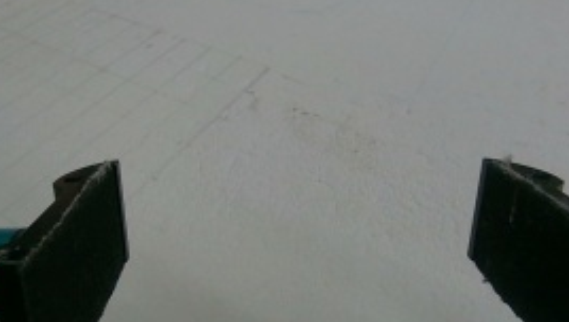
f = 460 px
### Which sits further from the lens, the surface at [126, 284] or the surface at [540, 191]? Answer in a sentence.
That would be the surface at [126, 284].

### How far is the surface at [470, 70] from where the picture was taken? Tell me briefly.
25.5cm or so.

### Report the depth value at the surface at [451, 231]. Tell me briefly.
Roughly 17.8cm.

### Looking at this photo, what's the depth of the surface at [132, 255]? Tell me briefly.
About 16.5cm from the camera.

